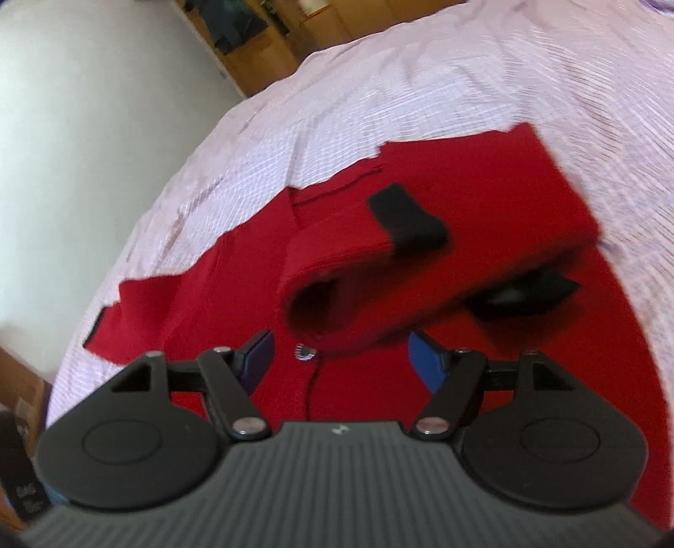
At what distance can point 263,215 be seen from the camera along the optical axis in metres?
0.42

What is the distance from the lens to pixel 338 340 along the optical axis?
0.22 metres

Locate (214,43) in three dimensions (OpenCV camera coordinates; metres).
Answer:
(-1.235, -2.175, 2.394)

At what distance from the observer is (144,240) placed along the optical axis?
0.68m

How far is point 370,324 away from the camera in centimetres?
20.8

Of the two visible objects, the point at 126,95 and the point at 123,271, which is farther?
the point at 126,95

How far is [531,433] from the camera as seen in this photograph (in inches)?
1.86

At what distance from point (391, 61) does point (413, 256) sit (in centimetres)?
62.9

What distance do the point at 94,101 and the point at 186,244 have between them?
1932 millimetres

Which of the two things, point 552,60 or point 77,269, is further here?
point 77,269

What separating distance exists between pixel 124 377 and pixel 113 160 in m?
2.15

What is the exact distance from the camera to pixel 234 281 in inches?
13.98

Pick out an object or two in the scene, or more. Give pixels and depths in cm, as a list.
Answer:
- pale wall [84, 127]: 135.5 cm

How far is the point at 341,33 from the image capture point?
2.04 meters

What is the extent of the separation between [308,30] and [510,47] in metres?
2.46

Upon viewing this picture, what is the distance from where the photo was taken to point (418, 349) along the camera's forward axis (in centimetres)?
12.1

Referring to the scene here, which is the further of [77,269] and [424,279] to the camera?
[77,269]

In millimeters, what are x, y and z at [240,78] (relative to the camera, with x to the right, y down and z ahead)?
(-1000, -1874, 2713)
